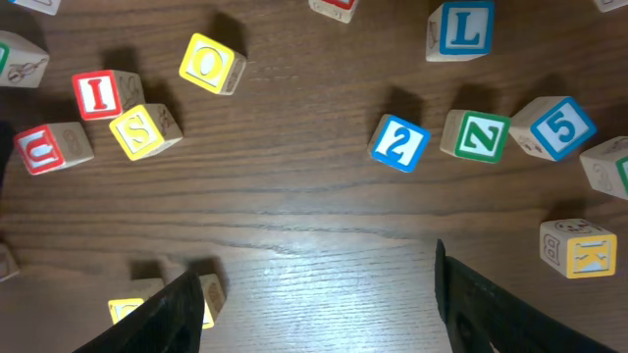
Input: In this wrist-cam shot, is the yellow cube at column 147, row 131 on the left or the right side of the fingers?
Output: Left.
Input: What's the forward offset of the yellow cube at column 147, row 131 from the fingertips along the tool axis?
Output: Approximately 13.6 cm.
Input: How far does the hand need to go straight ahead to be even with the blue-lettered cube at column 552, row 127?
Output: Approximately 12.0 cm.
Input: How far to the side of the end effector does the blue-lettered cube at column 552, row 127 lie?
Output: Right: 15.0 cm.
